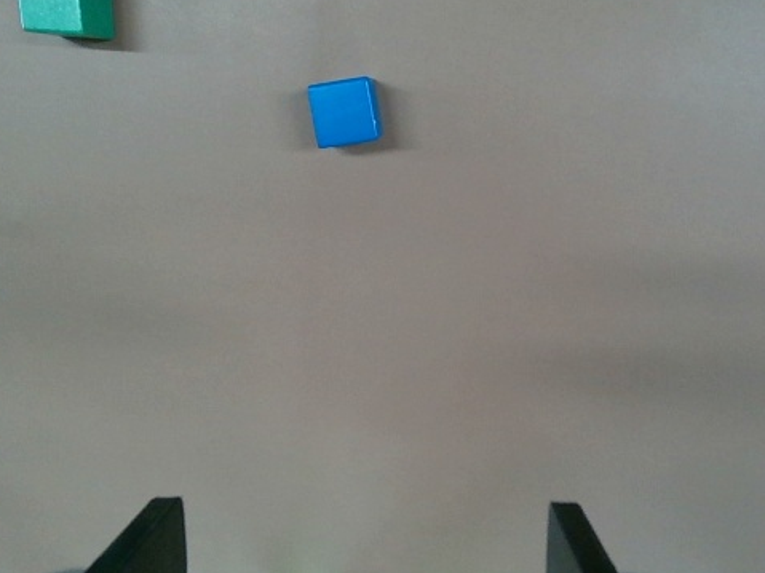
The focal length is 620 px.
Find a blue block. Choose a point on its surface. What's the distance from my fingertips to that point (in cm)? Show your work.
Where the fingertips would meet: at (373, 516), depth ≈ 16.4 cm
Blue block: at (344, 106), depth ≈ 48.3 cm
Forward = object depth − fingertip depth = 48.3 − 16.4 = 31.9 cm
Right of the fingertips ≈ -4.4 cm
Down from the fingertips ≈ -20.5 cm
Distance = √(forward² + right² + down²) = √(31.9² + (-4.4)² + (-20.5)²) = 38.2 cm
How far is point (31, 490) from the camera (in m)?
0.667
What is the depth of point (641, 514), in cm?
64.8
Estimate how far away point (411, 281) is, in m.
0.581
